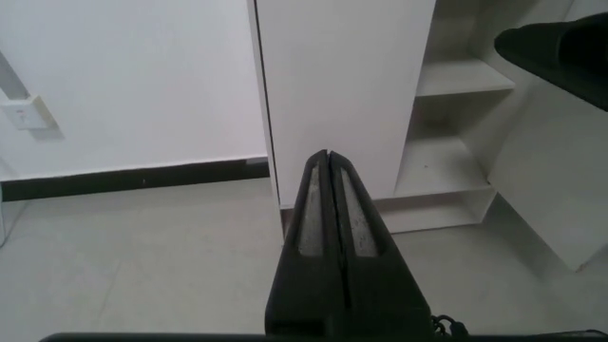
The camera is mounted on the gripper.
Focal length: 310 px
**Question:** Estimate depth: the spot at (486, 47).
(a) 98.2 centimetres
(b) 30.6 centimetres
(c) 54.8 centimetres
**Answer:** (c)

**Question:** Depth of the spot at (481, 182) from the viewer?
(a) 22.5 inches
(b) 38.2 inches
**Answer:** (a)

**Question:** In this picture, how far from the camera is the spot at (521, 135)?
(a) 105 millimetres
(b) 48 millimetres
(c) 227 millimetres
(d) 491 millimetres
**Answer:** (d)

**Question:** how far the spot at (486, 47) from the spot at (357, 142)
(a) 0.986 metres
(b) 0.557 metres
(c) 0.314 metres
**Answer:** (c)

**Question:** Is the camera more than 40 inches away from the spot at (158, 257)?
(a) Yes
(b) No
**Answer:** (b)

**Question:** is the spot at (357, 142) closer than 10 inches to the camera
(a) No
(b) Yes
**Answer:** (a)

